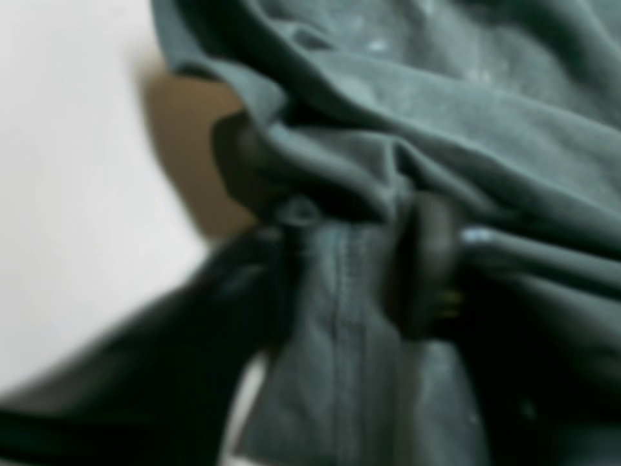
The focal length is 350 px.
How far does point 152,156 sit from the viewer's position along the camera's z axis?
11.9 cm

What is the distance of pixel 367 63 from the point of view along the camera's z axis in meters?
0.108

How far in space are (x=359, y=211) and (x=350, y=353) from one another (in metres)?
0.039

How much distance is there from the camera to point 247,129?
10.8 centimetres

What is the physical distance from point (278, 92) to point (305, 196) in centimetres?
3.3

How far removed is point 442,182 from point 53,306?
4.78 inches

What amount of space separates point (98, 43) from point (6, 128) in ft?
0.126

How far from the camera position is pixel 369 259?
97 mm

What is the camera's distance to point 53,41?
0.123 metres

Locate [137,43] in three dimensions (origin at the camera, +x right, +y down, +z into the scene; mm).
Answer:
(-56, -62, 123)

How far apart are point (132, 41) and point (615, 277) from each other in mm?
180

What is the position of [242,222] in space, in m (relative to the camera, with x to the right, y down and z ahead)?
(-0.020, -0.003, 0.111)

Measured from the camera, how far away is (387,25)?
4.59 inches

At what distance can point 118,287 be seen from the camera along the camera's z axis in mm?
114

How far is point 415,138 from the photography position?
0.105 meters

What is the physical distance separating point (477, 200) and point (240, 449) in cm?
10.1

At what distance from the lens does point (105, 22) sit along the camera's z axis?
4.89 inches

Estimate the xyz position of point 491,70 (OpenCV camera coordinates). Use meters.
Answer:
(0.062, -0.056, 0.114)
